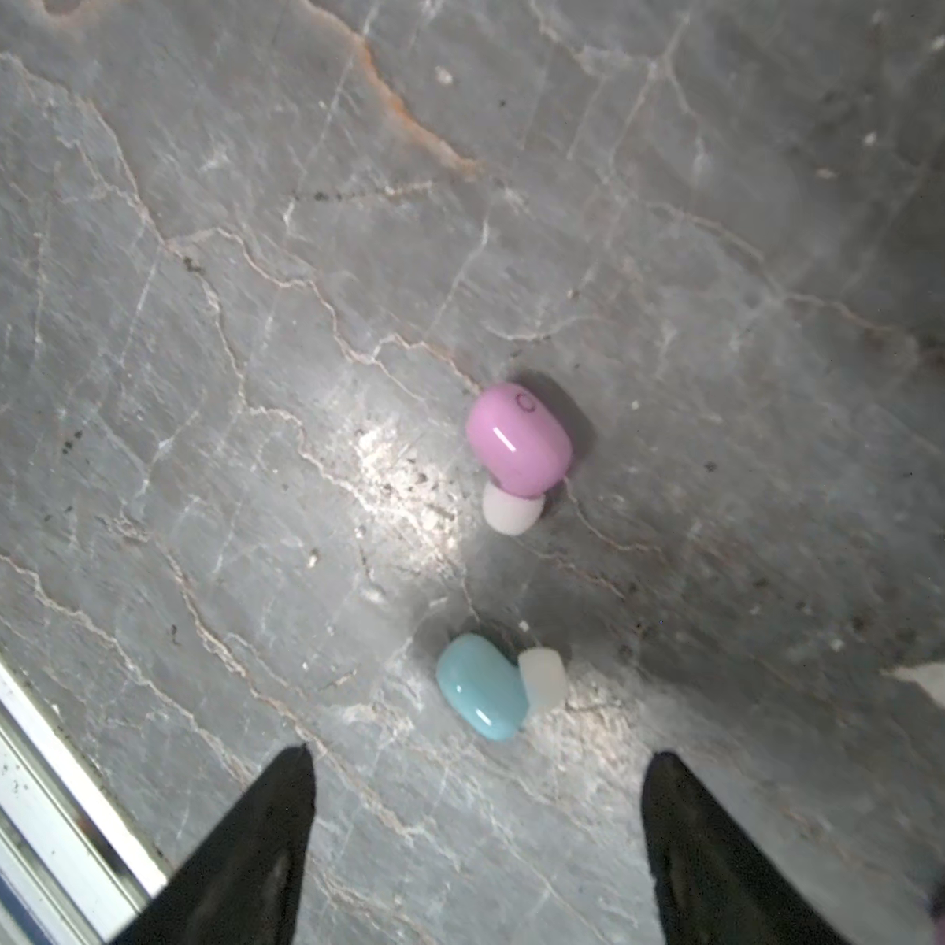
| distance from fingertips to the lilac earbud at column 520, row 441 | 56 millimeters |
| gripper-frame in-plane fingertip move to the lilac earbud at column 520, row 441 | right by 5 millimeters, then up by 50 millimeters |
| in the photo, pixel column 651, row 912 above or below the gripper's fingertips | below |
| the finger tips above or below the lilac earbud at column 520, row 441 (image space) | below |
